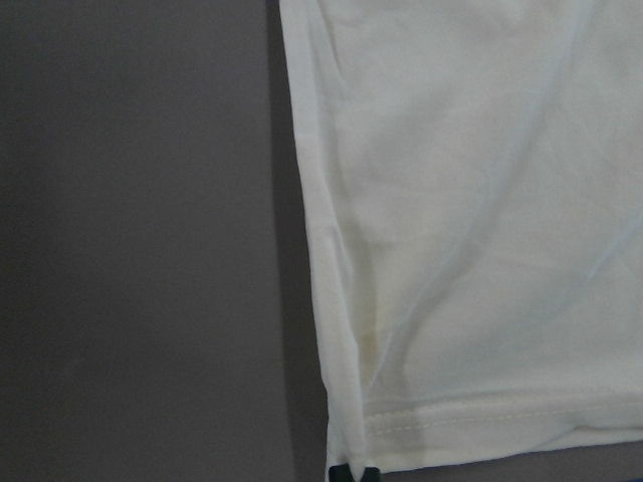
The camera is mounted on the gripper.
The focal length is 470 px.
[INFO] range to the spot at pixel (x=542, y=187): 17.8 centimetres
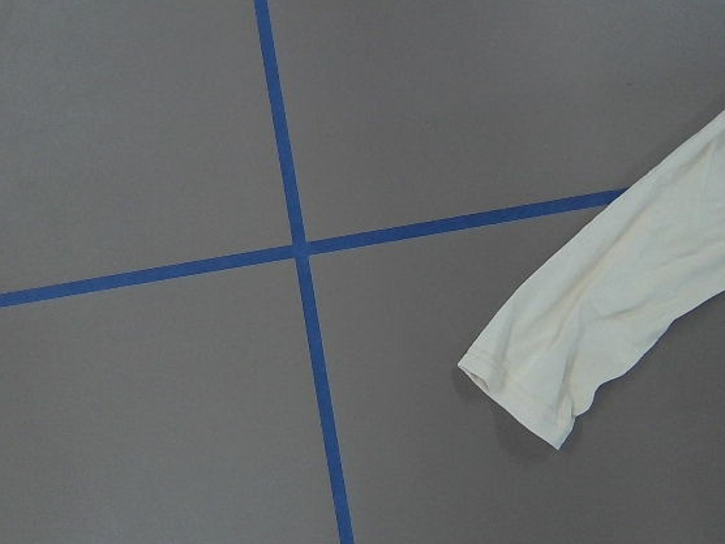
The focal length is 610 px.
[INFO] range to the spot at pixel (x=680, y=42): 44.0 centimetres
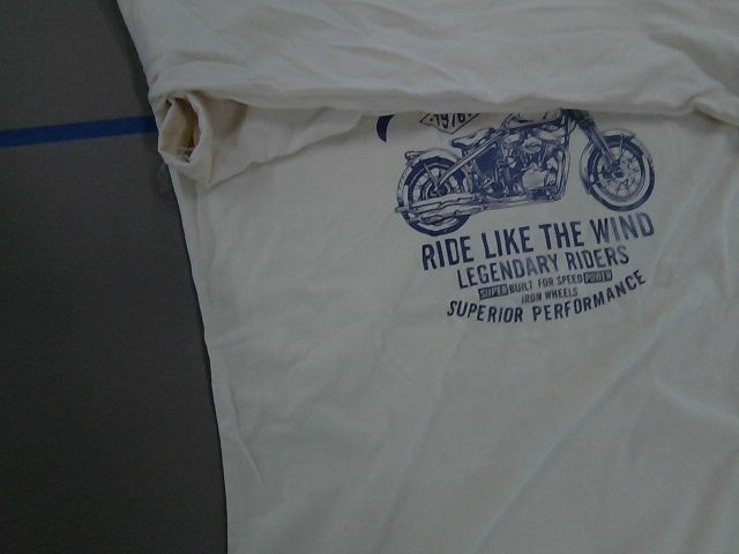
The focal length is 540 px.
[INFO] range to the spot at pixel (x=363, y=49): 33.5 centimetres
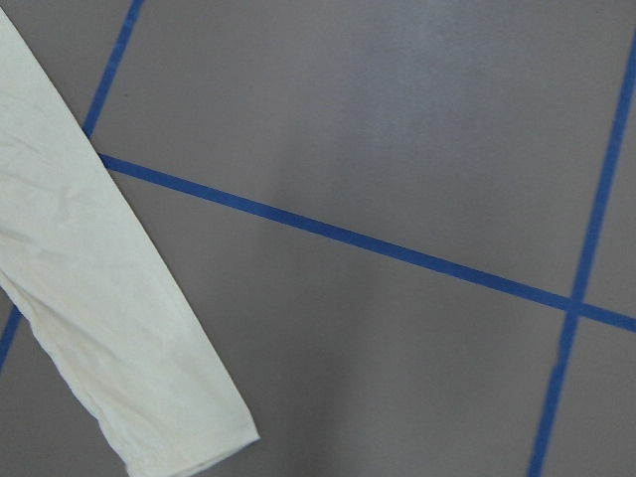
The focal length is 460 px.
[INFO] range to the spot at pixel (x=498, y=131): 35.9 centimetres
